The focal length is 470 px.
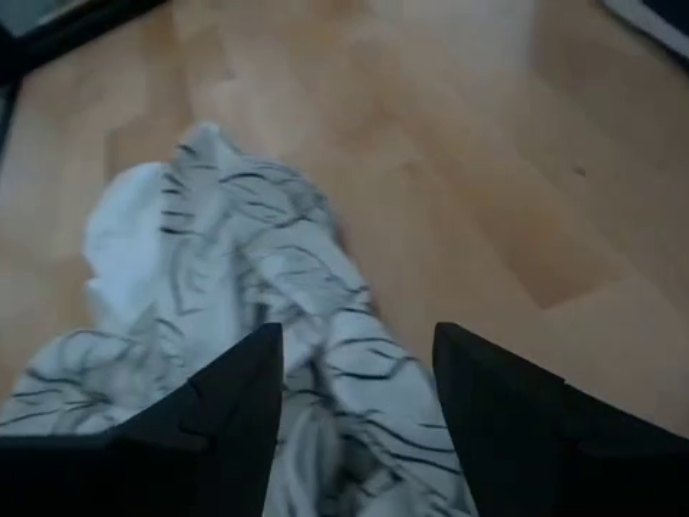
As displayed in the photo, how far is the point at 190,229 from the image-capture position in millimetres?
218

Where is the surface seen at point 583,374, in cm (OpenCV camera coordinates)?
(9.1, 4.4, 18.4)

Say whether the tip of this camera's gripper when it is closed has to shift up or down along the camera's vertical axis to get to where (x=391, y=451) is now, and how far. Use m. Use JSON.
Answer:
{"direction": "down", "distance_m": 0.032}

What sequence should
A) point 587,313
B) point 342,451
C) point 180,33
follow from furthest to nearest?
point 180,33 > point 587,313 > point 342,451

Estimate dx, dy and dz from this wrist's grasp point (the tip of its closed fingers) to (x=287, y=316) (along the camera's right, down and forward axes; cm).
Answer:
(-2.4, 0.2, 6.4)

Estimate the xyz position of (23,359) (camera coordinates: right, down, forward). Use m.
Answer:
(-0.197, 0.062, 0.270)

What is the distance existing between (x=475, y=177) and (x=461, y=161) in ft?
0.051

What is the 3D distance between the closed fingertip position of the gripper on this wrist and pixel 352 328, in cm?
4.7

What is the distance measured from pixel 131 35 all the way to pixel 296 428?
1.800 ft

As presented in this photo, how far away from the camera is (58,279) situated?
30.6 cm

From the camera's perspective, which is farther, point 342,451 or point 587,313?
point 587,313

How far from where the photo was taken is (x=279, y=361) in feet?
0.297

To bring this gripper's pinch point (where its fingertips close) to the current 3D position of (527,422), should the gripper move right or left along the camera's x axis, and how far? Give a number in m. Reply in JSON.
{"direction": "right", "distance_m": 0.024}

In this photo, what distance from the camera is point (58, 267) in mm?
313

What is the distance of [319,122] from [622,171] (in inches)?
7.25

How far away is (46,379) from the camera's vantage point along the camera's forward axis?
0.188 m

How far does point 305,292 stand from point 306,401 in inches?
1.78

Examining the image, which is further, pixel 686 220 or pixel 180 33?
pixel 180 33

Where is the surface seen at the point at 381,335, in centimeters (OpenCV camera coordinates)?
(1.2, 2.5, 15.3)

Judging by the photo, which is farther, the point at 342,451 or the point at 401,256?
the point at 401,256

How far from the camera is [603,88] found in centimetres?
26.9

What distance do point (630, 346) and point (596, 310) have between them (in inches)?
0.72

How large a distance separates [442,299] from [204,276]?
10.9 centimetres

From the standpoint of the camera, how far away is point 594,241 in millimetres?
215

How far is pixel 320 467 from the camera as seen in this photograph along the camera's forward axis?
0.467 feet

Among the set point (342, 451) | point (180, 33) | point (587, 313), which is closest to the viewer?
point (342, 451)

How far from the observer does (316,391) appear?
153mm
